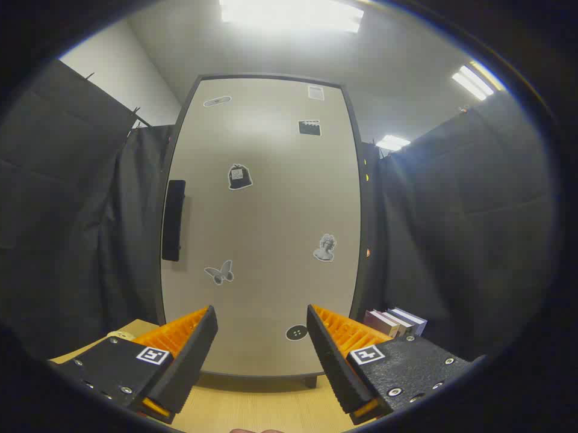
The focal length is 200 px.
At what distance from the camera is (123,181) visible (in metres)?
0.811

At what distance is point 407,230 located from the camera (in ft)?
3.221

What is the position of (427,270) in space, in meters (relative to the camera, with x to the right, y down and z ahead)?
(0.745, 0.313, 0.822)

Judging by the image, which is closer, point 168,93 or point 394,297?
point 394,297

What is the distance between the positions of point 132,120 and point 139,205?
707mm

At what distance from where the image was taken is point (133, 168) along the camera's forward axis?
853mm

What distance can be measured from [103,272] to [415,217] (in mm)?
1752

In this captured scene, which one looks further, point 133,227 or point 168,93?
point 168,93

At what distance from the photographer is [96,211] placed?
0.675m

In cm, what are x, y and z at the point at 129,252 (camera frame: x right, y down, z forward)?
(-82.2, 20.7, 76.2)

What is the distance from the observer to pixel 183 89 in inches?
60.26

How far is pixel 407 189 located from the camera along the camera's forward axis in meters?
1.018

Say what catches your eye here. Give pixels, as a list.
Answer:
- pale wooden desk (250, 409)
- black vertical bar handle (173, 220)
- tall beige cabinet door (262, 228)

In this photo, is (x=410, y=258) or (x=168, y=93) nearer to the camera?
(x=410, y=258)

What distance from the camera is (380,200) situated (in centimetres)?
116.2

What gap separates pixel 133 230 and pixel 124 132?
2.447 ft

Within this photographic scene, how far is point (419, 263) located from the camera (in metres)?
0.872

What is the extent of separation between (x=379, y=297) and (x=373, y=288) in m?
0.077
